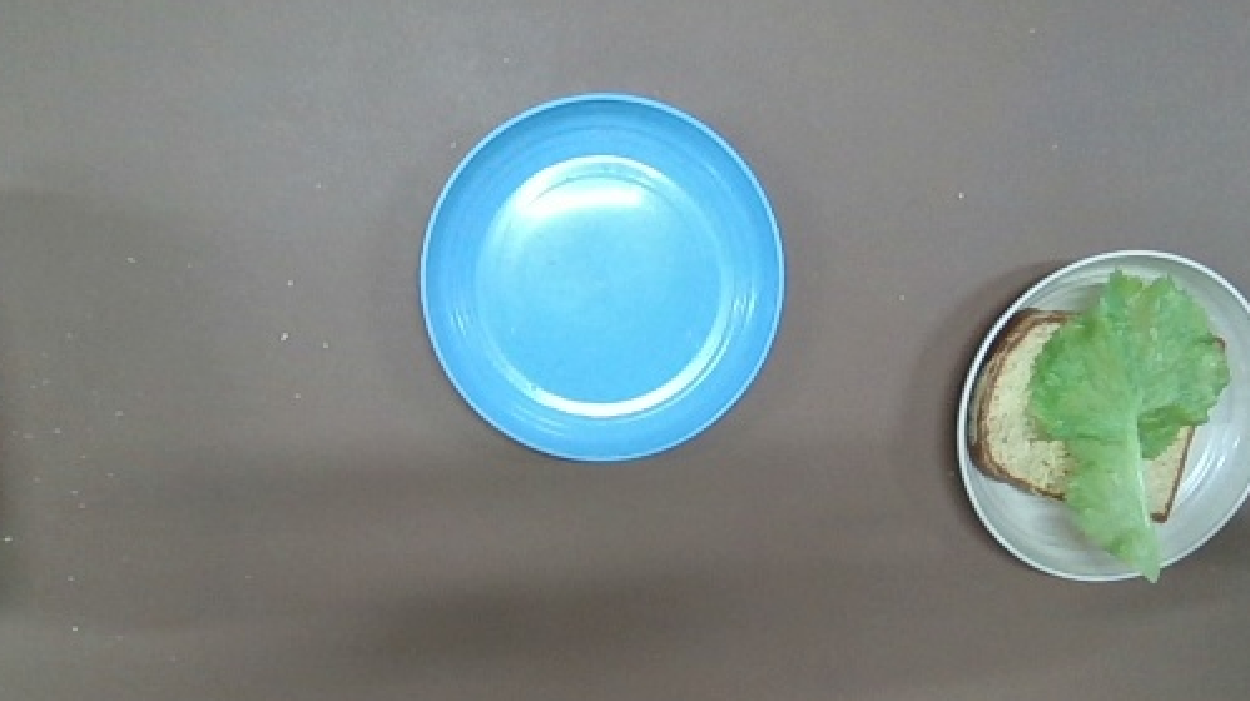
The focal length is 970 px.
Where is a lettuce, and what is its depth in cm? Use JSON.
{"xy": [1131, 374], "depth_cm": 54.3}
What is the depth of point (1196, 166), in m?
0.57
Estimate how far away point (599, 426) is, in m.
0.56
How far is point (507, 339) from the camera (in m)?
0.55
